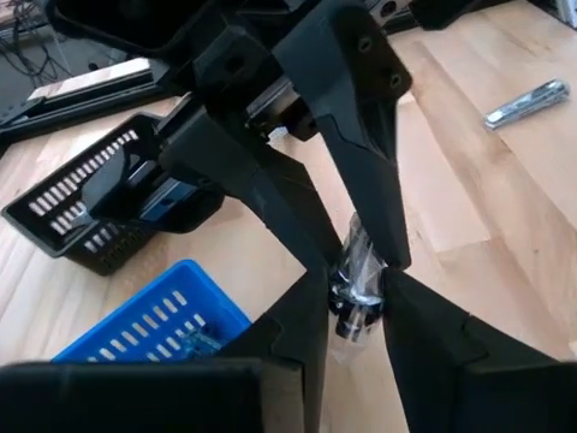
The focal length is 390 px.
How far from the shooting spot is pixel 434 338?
0.213 feet

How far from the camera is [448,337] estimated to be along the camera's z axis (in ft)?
0.208

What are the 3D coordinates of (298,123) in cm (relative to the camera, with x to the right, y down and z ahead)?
(0.5, -4.2, 17.8)

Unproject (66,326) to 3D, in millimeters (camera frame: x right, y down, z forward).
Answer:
(-170, 85, 312)

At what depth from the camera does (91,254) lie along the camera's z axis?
311 mm

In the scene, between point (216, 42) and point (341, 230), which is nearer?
point (216, 42)

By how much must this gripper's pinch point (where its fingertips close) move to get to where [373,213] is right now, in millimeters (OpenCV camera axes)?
(7, -21, 11)

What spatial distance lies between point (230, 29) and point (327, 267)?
88 millimetres

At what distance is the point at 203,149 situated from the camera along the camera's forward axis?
141 mm

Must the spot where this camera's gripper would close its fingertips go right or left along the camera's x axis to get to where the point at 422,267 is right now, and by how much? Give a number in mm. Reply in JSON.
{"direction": "right", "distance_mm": 72}

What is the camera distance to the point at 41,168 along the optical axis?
0.506 metres

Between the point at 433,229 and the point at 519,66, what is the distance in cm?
23.8

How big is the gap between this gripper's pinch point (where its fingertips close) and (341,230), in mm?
193

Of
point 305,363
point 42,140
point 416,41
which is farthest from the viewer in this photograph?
point 42,140

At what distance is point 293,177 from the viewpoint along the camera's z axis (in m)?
0.150

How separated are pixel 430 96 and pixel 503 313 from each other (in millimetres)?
247

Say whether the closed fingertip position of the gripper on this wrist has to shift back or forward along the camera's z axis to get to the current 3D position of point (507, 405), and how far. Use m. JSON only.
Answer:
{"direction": "back", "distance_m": 0.064}

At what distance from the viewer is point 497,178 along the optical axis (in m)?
0.291

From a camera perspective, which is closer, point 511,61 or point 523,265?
point 523,265

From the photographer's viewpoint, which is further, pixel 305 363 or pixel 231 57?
pixel 231 57

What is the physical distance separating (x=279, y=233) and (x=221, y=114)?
5.0cm

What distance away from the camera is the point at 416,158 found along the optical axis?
13.07 inches

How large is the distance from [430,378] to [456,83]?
0.396 meters

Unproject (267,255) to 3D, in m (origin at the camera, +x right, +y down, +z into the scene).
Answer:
(-0.016, 0.030, 0.303)

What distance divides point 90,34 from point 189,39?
0.032 metres

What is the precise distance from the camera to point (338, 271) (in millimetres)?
116

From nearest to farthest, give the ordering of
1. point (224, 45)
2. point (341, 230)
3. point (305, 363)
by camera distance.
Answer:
point (305, 363) → point (224, 45) → point (341, 230)
